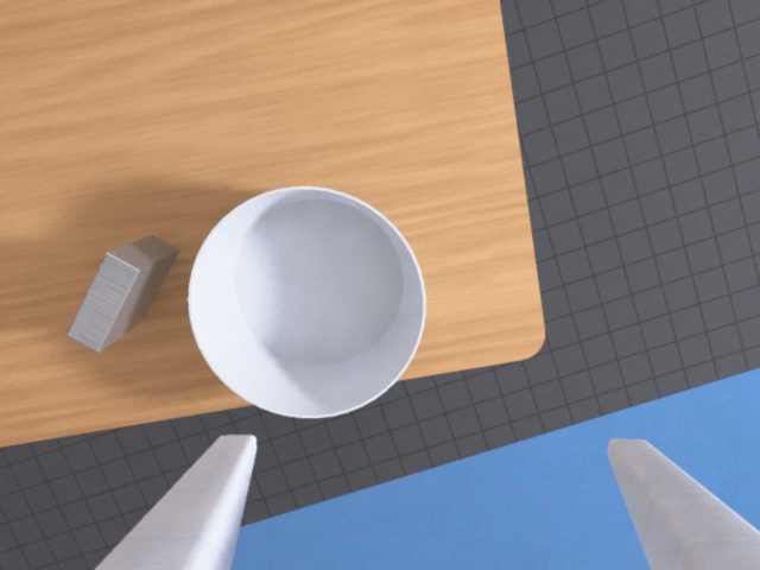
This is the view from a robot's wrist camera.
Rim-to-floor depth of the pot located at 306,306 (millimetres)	57
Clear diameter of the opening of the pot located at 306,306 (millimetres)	118
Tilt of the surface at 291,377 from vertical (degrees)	10
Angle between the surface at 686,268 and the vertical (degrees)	90
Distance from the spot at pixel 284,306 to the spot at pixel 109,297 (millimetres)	101
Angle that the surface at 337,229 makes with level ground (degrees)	0
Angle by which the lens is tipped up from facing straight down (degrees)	12
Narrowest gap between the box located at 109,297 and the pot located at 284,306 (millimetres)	23
